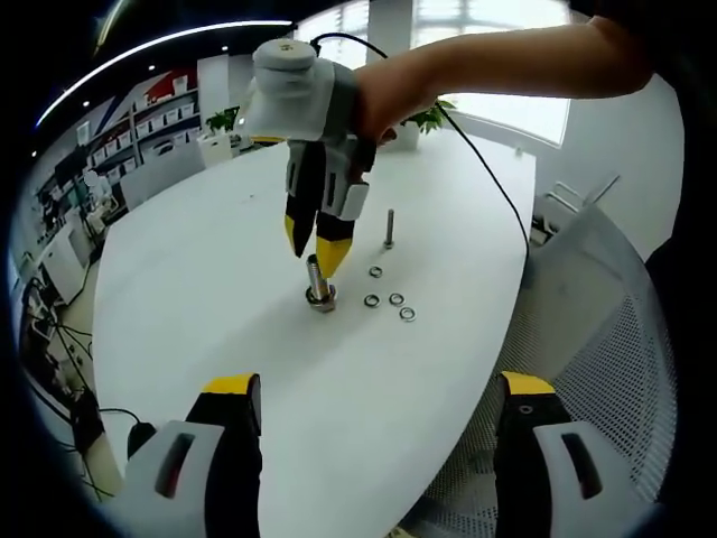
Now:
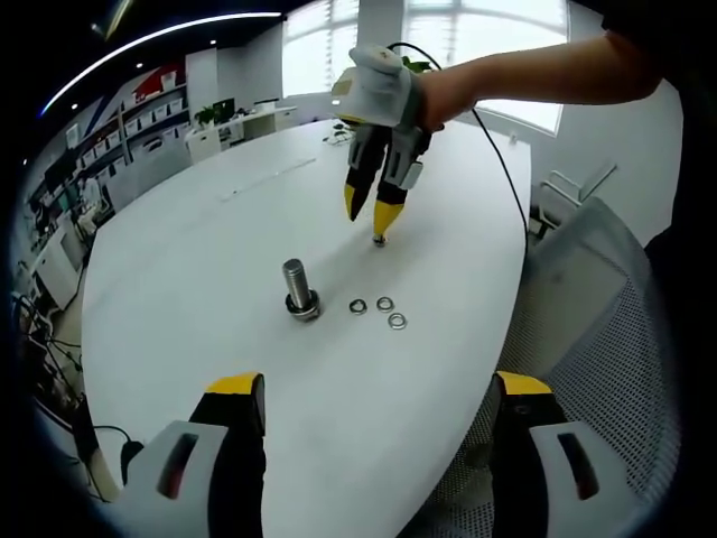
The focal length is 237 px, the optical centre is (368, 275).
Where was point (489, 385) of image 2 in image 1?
[491, 374]
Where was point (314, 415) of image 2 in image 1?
[329, 398]
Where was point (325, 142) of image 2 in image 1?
hidden
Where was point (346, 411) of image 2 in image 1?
[360, 395]
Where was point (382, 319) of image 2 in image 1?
[394, 313]
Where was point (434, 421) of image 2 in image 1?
[441, 406]
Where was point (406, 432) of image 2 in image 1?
[415, 415]
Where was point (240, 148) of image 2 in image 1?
[249, 156]
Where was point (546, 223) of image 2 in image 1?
[550, 233]
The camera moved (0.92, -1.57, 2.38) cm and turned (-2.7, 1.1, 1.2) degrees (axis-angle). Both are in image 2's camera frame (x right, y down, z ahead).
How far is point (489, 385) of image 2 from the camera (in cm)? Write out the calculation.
Match in image 1: (491, 374)
Lens distortion: too large to triangulate
Depth ~ 19.3 cm
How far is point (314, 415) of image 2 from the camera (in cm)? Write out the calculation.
Match in image 1: (329, 398)
Lens distortion: too large to triangulate
Depth ~ 17.3 cm
